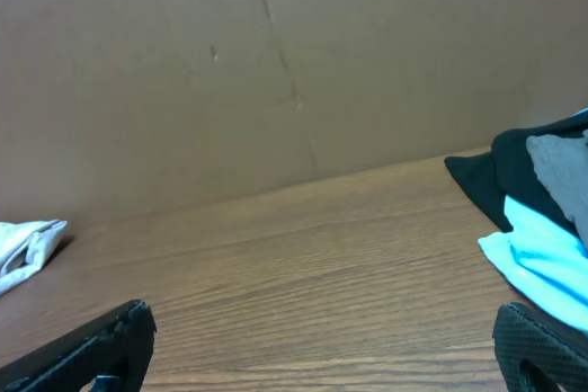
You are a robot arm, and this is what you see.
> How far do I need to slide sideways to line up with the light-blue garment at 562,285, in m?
Right by 0.194 metres
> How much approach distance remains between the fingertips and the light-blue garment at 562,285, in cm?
Roughly 16.6 centimetres
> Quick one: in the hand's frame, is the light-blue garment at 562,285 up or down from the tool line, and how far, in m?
Down by 0.124 metres
